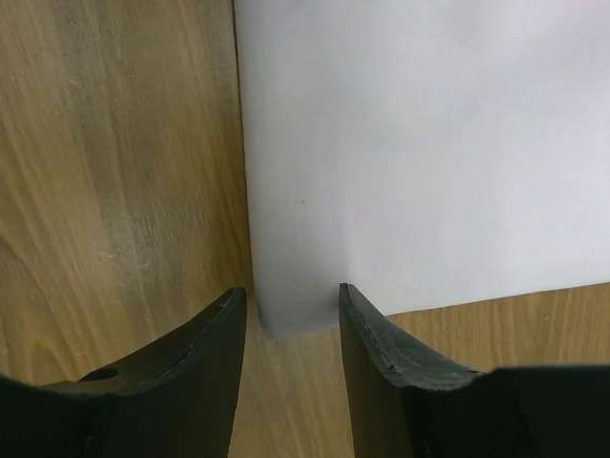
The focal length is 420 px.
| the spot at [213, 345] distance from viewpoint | 9.4cm |
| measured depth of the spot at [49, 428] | 4.1cm |
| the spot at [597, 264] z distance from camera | 18.0cm |
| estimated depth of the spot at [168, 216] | 15.3cm |
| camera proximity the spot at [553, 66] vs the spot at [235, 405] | the spot at [235, 405] |
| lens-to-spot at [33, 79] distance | 13.5cm |
